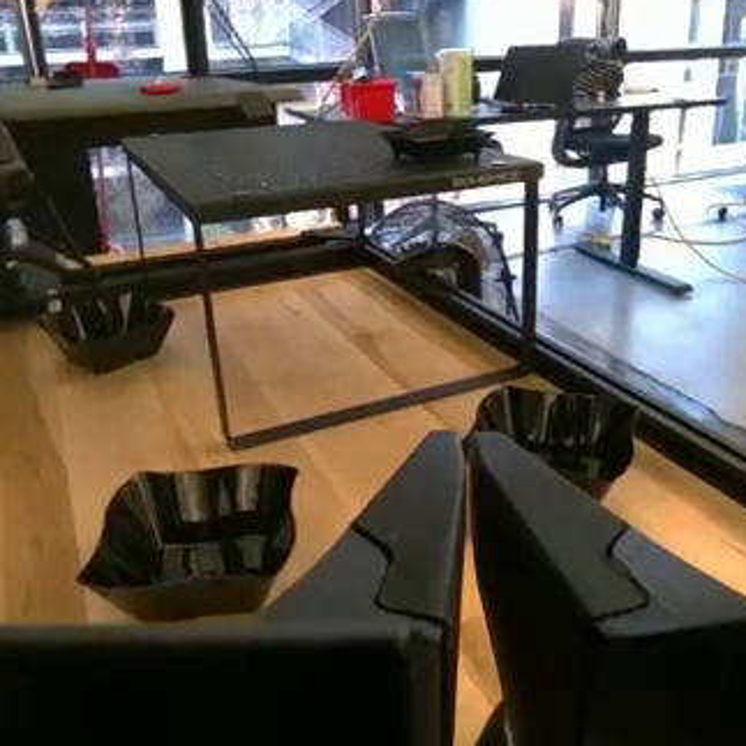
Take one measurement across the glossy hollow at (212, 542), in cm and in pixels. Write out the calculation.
True size ~ 8.8 cm
Endpoints: (98, 542), (292, 542)
Size in pixels = 292 - 98 = 194 px
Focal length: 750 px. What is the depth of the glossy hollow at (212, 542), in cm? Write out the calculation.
Distance from the camera = focal length * true size / size in pixels = 750 * 8.8 / 194 = 34.0 cm
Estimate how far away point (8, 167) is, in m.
0.647
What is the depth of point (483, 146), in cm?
51.6
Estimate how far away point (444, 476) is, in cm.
8.8
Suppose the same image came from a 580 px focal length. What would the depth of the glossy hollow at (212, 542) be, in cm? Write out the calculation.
Distance from the camera = focal length * true size / size in pixels = 580 * 8.8 / 194 = 26.3 cm
